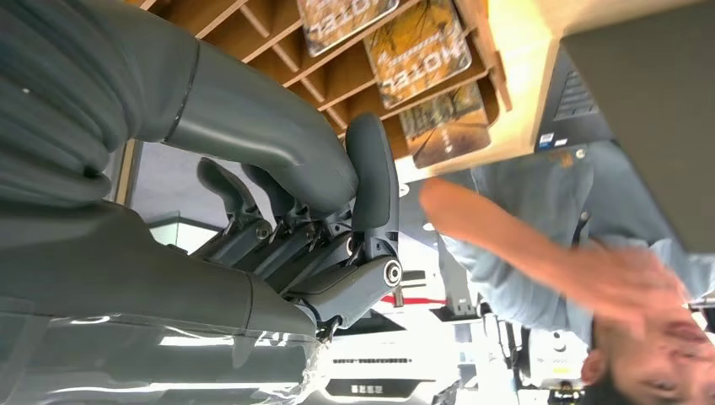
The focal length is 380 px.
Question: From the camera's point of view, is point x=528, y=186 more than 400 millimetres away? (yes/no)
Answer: yes

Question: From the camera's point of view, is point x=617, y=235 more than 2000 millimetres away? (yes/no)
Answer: no

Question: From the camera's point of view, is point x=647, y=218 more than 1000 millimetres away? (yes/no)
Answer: no

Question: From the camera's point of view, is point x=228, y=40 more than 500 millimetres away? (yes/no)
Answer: no

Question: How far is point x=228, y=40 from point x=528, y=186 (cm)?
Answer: 65.3 centimetres

